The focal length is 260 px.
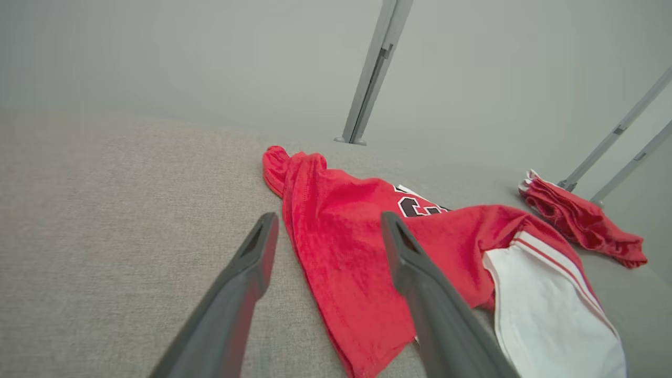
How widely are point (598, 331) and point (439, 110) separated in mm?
702

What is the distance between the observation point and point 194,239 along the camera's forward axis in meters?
0.22

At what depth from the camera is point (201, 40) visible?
21.74 inches

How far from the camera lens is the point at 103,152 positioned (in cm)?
27.9

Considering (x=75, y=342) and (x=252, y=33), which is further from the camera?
(x=252, y=33)

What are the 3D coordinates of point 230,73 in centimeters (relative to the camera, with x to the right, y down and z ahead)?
(-24.7, -30.0, 60.6)

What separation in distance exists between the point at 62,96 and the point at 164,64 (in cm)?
25.1

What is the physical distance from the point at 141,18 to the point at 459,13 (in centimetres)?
71.8

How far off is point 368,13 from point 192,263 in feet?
2.10

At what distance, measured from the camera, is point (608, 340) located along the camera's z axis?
208mm

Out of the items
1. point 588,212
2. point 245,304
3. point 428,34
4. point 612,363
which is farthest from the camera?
point 428,34

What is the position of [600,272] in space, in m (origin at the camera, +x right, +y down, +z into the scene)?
(0.391, 0.107, 0.361)

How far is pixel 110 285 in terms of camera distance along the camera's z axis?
175 millimetres

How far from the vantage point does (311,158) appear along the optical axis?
0.28 meters

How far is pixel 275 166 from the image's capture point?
0.999 ft

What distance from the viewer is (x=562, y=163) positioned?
1034 millimetres

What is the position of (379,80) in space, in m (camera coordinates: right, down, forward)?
(0.120, -0.324, 0.696)

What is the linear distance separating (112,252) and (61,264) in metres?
0.03

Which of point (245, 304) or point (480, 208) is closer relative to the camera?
point (245, 304)

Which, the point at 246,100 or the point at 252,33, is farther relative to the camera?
the point at 246,100

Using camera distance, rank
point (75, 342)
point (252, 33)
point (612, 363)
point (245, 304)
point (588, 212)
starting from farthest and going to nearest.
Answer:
1. point (252, 33)
2. point (588, 212)
3. point (612, 363)
4. point (75, 342)
5. point (245, 304)

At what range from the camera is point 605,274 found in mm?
361

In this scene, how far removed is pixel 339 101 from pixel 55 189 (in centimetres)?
60.9
